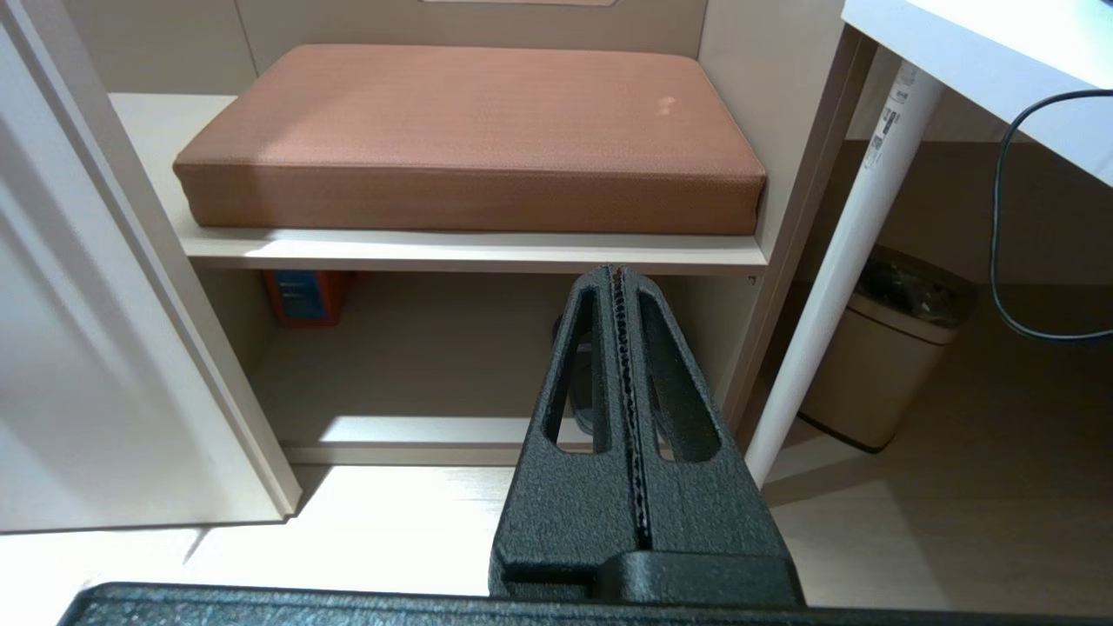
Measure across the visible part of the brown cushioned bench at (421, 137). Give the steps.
Real size ≈ 64.4 cm
Opposite edges: (198, 134), (747, 143)
Size in the image = sqrt((747 - 198)^2 + (143 - 134)^2) = 549 px
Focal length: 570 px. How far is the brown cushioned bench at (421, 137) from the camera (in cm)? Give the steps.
Distance = focal length * real size / size in the image = 570 * 64.4 / 549 = 66.9 cm
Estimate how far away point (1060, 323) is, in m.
1.199
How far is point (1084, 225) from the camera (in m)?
1.188
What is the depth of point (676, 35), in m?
0.931
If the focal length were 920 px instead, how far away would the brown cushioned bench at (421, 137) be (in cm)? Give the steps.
Distance = focal length * real size / size in the image = 920 * 64.4 / 549 = 107.9 cm
